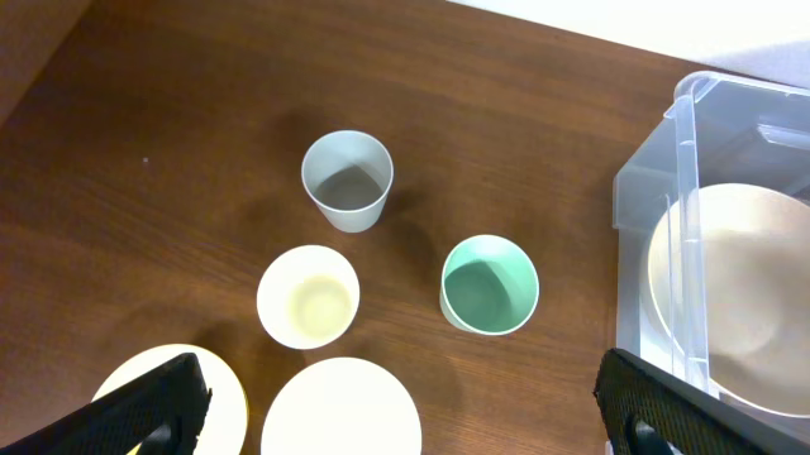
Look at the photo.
Prompt: What's the forward offset of the green cup from the fingertips along the tool axis (cm)?
Response: 25.9 centimetres

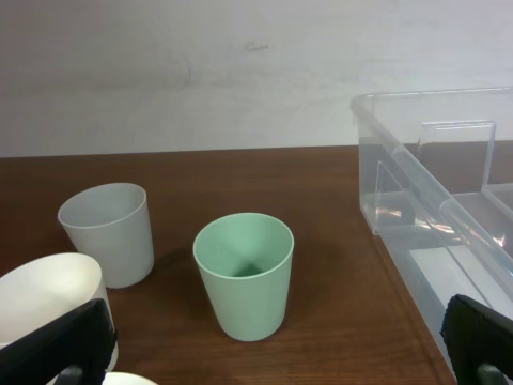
Prompt: What's the forward offset of the green cup near (244, 242) from the fingertips along the tool axis (cm)?
Response: 18.4 centimetres

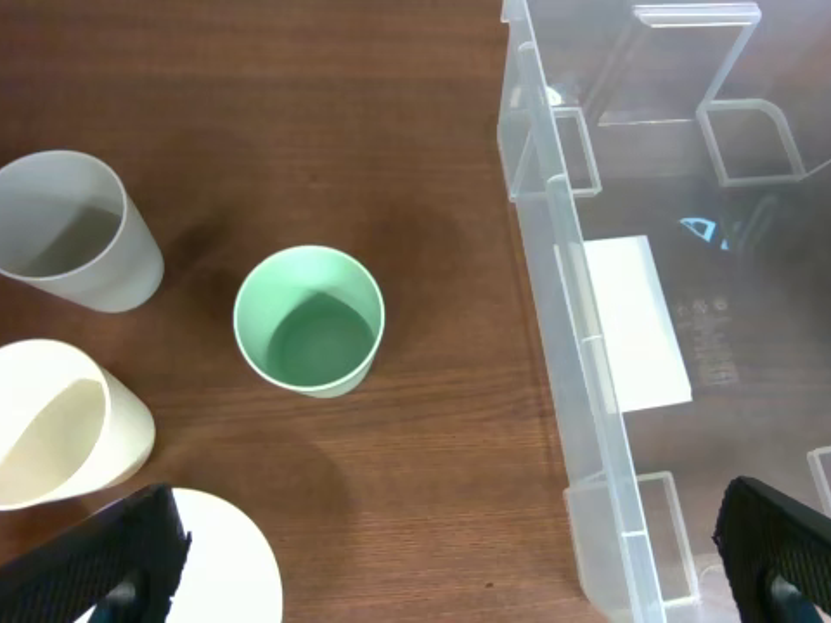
Prompt: What's the forward offset of the green cup from the fingertips along the tool axis (cm)?
Response: 25.2 centimetres

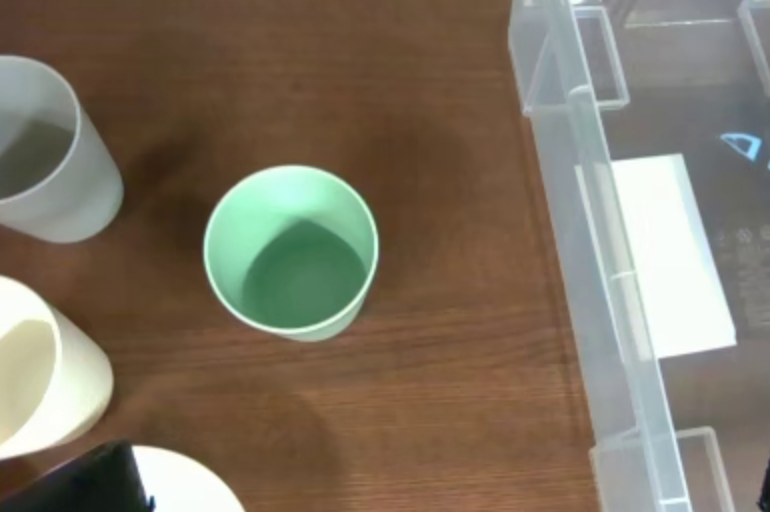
Prompt: What's the forward offset of the green cup from the fingertips along the tool axis (cm)?
Response: 25.1 centimetres

